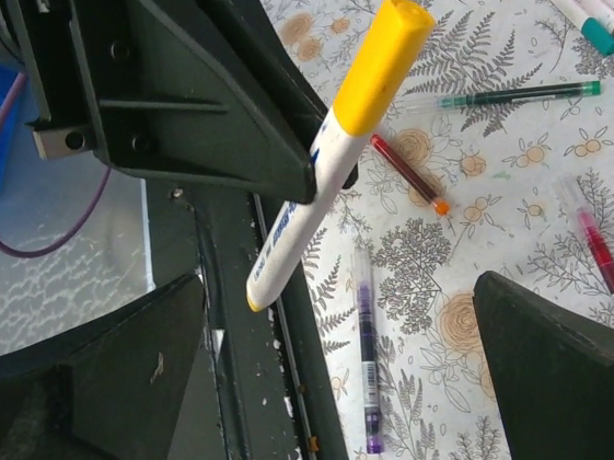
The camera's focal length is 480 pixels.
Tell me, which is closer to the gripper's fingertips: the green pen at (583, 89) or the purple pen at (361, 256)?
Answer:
purple pen
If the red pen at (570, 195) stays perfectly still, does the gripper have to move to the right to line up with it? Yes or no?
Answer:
Yes.
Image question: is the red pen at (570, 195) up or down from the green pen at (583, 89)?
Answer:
down
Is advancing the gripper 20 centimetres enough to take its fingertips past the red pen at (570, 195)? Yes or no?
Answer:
Yes.
